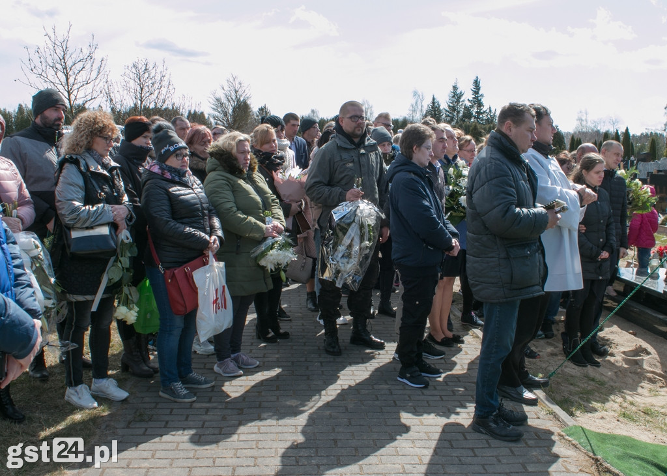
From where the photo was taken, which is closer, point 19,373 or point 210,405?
point 19,373

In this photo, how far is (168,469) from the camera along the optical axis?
335cm

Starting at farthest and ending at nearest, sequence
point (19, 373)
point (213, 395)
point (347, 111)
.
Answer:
point (347, 111) → point (213, 395) → point (19, 373)

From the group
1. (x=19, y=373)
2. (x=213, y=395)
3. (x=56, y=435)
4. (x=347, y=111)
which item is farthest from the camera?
(x=347, y=111)

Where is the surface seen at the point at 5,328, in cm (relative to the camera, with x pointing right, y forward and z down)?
(-149, 238, 41)

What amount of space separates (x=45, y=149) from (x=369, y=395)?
3600mm

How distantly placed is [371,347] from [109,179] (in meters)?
3.15

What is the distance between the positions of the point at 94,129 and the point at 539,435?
4.12 metres

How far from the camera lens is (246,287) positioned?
4895 mm

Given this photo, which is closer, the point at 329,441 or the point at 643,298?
the point at 329,441

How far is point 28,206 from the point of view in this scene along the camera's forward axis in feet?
13.2

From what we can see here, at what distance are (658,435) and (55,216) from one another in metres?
5.46

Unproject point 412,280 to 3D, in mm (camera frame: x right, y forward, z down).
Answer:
(709, 4695, 382)

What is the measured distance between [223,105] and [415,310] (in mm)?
31921

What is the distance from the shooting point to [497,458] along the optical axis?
3.61m

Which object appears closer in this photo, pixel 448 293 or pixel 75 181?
pixel 75 181

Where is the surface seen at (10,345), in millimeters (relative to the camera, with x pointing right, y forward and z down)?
(-1496, 2430, 497)

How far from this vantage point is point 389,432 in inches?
154

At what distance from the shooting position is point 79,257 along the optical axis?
160 inches

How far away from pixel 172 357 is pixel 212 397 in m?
0.48

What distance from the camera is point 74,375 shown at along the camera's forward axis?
4.16 m

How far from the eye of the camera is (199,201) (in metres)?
4.38

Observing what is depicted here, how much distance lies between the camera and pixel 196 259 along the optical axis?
14.5ft
